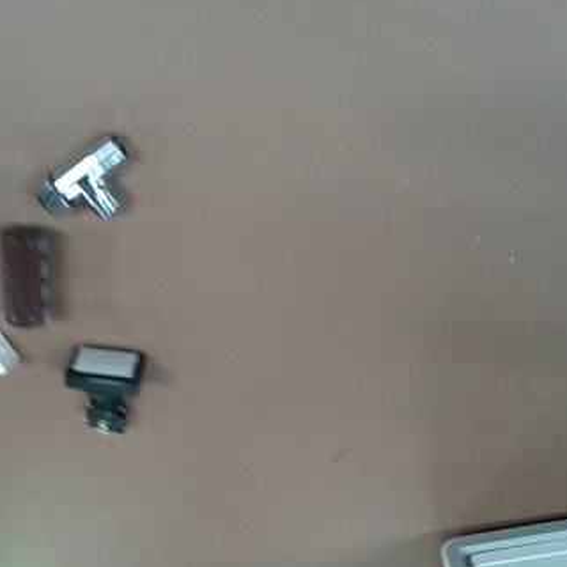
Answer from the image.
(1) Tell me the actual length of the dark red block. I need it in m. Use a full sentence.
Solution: End to end, the dark red block spans about 0.06 m.
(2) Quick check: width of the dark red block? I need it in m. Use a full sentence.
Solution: Side to side, the width of the dark red block is about 0.03 m.
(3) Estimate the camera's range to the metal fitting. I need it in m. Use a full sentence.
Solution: The range from the camera to the metal fitting is 0.40 m.
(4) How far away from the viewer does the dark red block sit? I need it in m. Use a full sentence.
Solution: Looking through the camera, the dark red block is about 0.43 m away.
